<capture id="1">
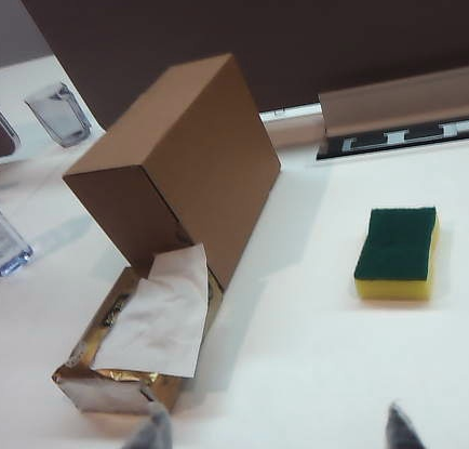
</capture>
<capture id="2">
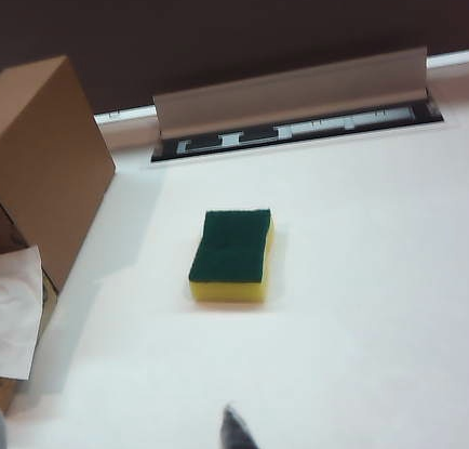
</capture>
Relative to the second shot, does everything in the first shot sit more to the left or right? right
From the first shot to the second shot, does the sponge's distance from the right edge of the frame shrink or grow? grow
